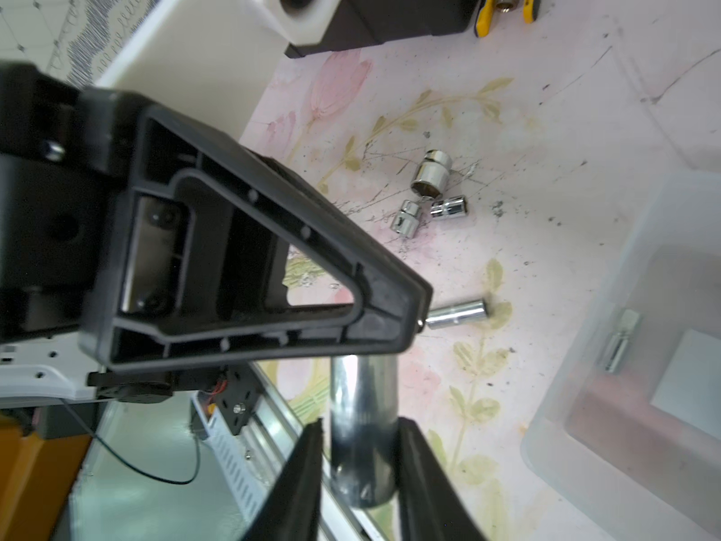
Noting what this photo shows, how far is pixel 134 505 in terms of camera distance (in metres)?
0.511

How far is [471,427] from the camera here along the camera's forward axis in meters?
0.234

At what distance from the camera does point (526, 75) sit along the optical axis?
26.1 centimetres

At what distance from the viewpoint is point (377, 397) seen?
0.269 ft

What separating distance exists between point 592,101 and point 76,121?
11.80 inches

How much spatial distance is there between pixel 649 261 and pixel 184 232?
252mm

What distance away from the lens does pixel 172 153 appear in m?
0.078

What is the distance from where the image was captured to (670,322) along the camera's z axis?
0.588 feet

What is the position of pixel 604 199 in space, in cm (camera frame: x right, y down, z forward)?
(16.8, -4.6, 21.1)

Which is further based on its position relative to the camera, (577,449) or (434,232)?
(434,232)

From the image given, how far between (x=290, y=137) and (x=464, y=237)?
0.326 meters

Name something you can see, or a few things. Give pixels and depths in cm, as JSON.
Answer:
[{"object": "desktop", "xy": [577, 117], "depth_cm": 23.1}, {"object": "storage box", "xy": [607, 327], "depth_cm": 19.7}, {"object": "long chrome socket", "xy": [362, 404], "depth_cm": 8.1}]

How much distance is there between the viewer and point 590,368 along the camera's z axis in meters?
0.197

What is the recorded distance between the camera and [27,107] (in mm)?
65

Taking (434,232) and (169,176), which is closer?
(169,176)

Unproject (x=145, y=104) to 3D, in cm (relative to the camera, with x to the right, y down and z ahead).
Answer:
(-5.4, -3.9, 7.4)

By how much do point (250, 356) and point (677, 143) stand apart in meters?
0.274

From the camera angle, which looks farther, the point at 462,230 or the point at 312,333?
the point at 462,230
